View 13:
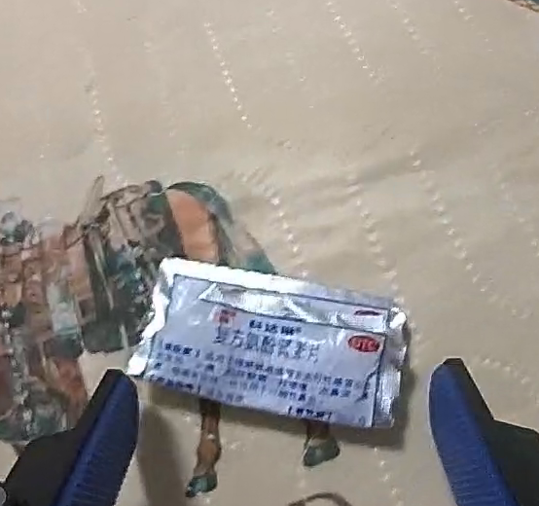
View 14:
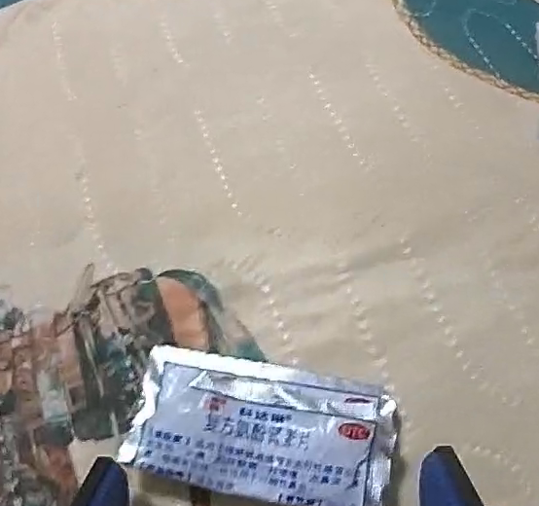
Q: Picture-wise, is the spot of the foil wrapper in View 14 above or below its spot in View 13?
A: below
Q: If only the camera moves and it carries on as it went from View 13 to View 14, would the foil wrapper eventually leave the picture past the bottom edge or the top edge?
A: the bottom edge
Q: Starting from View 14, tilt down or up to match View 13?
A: down
